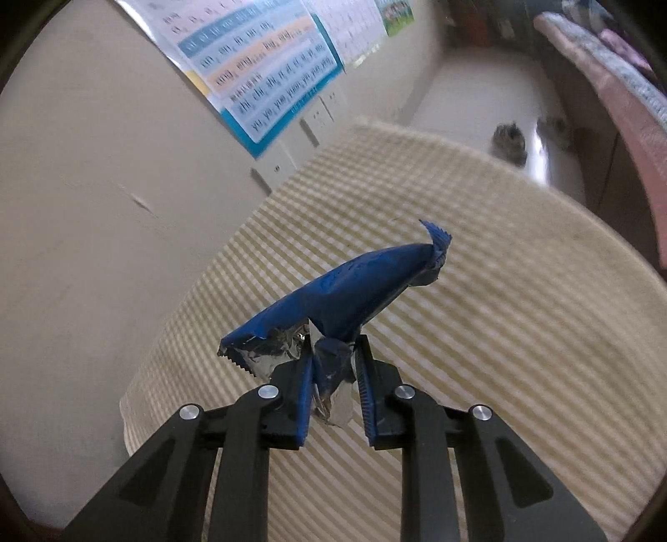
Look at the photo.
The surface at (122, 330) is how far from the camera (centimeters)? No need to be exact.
32cm
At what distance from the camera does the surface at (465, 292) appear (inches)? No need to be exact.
6in
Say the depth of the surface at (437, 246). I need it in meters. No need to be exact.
0.08m
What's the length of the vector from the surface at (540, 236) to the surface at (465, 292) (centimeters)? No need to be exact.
8cm
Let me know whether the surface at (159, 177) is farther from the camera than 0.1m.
yes
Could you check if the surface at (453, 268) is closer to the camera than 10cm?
no
